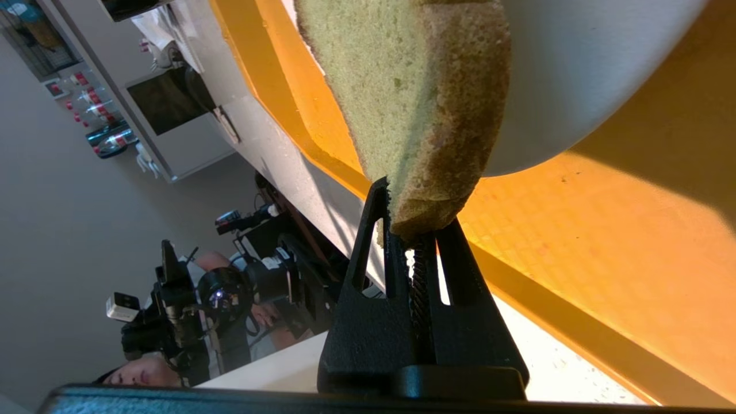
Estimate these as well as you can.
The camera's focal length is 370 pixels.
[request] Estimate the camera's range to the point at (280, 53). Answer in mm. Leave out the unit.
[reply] 301
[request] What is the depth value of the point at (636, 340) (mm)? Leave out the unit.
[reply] 137
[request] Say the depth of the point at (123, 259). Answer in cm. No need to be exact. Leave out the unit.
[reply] 214
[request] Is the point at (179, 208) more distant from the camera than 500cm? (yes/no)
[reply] no
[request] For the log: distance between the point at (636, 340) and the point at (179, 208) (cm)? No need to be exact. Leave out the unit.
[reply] 237
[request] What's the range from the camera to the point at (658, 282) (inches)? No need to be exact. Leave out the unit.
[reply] 5
